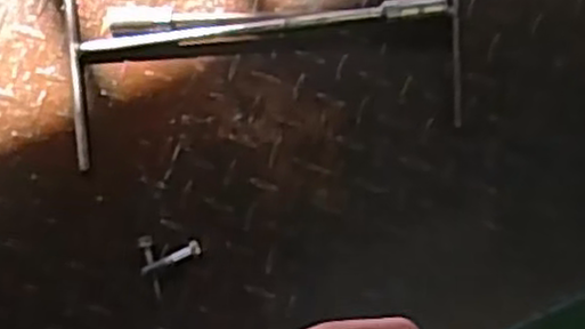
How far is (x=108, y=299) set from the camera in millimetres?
658

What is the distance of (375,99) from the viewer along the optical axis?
697 mm

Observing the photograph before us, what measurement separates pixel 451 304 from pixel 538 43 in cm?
22.7

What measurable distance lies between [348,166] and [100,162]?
0.203 m

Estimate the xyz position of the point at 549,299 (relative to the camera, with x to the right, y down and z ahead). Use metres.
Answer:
(0.206, 0.110, 0.701)

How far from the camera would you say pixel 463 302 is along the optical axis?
68.8 cm

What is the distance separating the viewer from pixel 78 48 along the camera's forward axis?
0.668m

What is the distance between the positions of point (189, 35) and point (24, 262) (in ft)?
0.754

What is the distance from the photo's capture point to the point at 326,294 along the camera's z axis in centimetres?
68.5

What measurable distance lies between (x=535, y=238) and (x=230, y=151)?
25.9 centimetres

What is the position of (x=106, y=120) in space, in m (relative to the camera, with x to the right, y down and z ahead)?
(-0.152, -0.036, 0.669)

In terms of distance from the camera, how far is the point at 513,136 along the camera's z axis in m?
0.711

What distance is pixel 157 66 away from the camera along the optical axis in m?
0.680

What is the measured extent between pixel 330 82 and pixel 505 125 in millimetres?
148

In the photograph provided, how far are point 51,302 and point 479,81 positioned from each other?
394 millimetres

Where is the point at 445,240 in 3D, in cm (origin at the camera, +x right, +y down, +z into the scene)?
(12.3, 6.2, 69.6)

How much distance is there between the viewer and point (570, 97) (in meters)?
0.726

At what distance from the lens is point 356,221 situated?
0.692 m
